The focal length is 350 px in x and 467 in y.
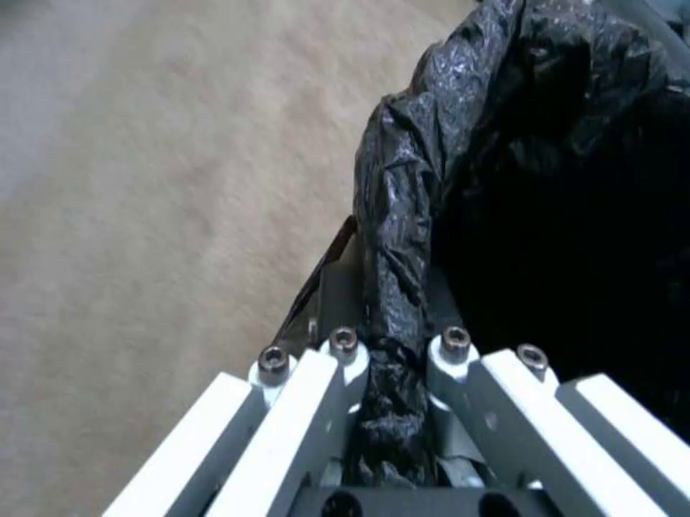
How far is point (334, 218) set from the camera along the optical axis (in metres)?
0.557

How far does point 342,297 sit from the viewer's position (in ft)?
0.357

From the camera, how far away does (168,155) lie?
19.16 inches

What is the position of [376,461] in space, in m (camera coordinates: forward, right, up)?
(0.088, 0.008, -0.039)

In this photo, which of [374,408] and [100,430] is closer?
[374,408]

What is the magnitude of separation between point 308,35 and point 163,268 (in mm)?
545

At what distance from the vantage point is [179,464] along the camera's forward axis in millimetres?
63

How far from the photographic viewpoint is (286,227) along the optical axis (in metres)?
0.512

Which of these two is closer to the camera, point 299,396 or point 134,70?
point 299,396

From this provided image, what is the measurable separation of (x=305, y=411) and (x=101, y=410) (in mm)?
350

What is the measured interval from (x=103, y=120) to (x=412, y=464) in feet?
1.784

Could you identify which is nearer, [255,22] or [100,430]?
[100,430]

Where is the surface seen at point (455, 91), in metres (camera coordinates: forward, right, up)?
(0.128, 0.040, 0.046)

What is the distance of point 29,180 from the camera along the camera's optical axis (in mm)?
394

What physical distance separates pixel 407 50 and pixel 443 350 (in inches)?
38.45

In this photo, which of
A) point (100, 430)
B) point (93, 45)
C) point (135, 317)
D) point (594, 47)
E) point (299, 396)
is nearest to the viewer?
point (299, 396)

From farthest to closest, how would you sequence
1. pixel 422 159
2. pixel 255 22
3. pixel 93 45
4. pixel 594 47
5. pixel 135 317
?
pixel 255 22 > pixel 93 45 > pixel 135 317 > pixel 594 47 > pixel 422 159

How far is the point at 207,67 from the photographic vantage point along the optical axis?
0.599m

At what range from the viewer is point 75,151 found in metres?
0.433

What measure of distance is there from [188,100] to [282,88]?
17.5 cm

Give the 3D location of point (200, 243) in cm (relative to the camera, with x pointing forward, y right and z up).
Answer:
(44.6, -18.5, 1.4)

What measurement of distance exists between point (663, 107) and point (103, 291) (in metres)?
0.465

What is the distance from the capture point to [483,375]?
0.258ft
